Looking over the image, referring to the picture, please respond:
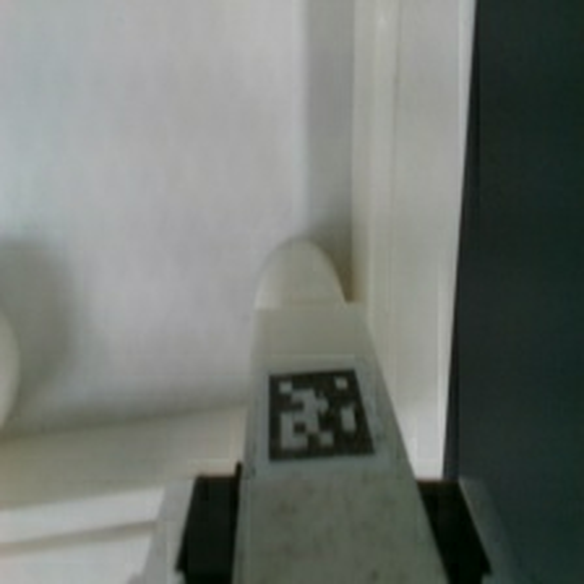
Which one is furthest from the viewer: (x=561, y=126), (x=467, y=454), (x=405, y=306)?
(x=467, y=454)

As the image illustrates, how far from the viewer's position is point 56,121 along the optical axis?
12.9cm

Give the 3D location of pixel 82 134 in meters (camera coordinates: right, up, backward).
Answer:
(-0.068, 0.027, -0.130)

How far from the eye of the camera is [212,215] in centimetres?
13.9

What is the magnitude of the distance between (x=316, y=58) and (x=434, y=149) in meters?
0.041

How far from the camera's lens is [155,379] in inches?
5.89

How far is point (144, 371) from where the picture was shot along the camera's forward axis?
0.488 feet

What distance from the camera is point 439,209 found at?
118 mm

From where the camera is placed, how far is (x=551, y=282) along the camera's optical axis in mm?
158

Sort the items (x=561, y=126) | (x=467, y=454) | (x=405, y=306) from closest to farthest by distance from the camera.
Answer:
(x=405, y=306) < (x=561, y=126) < (x=467, y=454)

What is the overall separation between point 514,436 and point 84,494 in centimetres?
16.3

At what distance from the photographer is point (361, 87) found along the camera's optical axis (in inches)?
4.85

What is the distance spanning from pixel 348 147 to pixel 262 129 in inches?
1.14

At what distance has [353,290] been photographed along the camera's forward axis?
143mm

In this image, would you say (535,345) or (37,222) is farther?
(535,345)

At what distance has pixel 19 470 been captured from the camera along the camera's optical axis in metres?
0.139

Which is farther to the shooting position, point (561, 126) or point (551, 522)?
point (551, 522)

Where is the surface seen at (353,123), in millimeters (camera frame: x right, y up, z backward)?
(19, 30, -135)

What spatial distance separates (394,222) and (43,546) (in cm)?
12.6

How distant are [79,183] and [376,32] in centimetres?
9.6

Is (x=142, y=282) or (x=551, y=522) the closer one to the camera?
(x=142, y=282)

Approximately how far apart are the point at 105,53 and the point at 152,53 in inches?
0.55

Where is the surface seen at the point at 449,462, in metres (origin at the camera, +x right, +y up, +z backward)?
(0.064, -0.041, -0.171)
